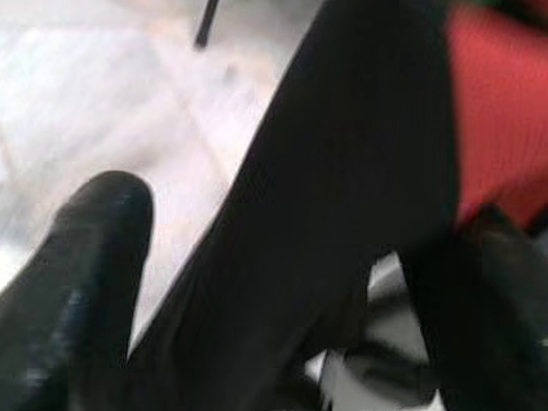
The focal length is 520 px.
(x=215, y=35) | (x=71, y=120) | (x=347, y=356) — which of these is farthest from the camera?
(x=215, y=35)

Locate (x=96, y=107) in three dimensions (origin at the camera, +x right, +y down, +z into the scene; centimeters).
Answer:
(-31.2, -17.0, 88.1)

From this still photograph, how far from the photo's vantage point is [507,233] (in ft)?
0.241

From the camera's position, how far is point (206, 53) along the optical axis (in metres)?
1.005

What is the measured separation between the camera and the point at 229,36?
3.415 ft

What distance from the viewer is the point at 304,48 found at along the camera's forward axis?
8.0 cm

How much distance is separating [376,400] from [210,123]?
606 mm

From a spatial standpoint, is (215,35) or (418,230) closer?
(418,230)

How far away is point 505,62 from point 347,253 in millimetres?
35

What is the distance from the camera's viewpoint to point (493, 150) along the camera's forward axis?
0.221ft

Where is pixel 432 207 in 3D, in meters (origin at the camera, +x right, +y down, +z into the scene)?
(0.021, 0.000, 0.072)

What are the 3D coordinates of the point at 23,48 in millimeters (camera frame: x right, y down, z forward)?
(-452, -283, 894)

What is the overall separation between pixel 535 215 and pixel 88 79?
3.044ft

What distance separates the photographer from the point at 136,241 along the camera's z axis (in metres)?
0.085

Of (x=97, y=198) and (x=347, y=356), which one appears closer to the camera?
(x=97, y=198)

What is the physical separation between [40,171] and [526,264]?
0.840 meters

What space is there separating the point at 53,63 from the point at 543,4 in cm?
95.8

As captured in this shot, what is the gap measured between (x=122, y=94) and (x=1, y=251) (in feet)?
1.125

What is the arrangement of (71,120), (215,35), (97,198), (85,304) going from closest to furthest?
(85,304) → (97,198) → (71,120) → (215,35)

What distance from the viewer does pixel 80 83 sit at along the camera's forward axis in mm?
894

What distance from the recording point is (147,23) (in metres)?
0.996

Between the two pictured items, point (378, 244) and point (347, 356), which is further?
point (347, 356)

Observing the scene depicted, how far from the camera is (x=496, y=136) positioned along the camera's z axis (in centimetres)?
6.7
